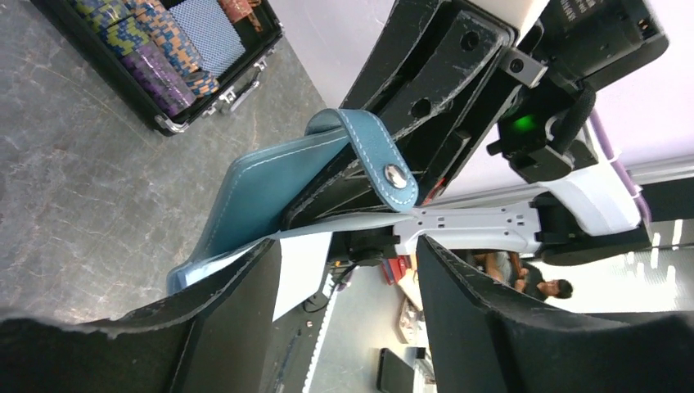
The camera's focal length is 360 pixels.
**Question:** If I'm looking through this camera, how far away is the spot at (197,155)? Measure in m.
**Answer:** 0.424 m

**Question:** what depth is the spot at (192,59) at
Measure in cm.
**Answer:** 38.1 cm

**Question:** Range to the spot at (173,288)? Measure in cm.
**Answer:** 14.7 cm

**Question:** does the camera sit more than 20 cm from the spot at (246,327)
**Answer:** No

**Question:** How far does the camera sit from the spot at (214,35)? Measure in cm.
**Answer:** 44.0 cm

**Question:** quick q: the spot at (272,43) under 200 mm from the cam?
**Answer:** No

